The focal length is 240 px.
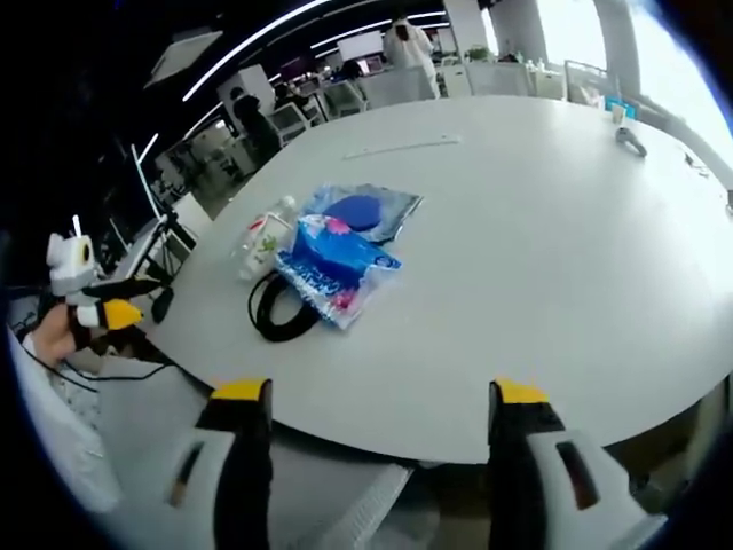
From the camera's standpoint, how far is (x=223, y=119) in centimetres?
337.5

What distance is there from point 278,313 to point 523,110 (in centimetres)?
90.4

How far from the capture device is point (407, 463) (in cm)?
15.7

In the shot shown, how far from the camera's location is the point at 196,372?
277mm

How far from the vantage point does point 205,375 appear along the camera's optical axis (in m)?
0.27

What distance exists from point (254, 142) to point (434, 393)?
3.80m

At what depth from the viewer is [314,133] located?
0.93 metres

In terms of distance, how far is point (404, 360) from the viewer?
0.21 m

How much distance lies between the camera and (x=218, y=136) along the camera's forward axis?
3.42m

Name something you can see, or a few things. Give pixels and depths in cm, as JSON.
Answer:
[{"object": "white counter", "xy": [550, 264], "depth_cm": 22.1}, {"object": "packet", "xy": [331, 264], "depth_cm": 26.2}, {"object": "bottle", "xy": [263, 241], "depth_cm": 31.1}]

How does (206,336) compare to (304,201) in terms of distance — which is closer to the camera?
(206,336)

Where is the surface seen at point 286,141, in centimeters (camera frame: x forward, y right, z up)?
(249.1, -111.3, 169.8)

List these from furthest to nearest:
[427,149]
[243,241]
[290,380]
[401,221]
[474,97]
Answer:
[474,97] → [427,149] → [243,241] → [401,221] → [290,380]

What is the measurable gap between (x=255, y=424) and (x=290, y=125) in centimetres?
311.0

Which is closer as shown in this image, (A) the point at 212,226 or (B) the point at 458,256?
(B) the point at 458,256

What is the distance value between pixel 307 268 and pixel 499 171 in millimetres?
354

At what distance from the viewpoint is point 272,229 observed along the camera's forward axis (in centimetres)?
31.5

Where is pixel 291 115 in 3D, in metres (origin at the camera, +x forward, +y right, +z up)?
(2.209, -0.993, 1.905)
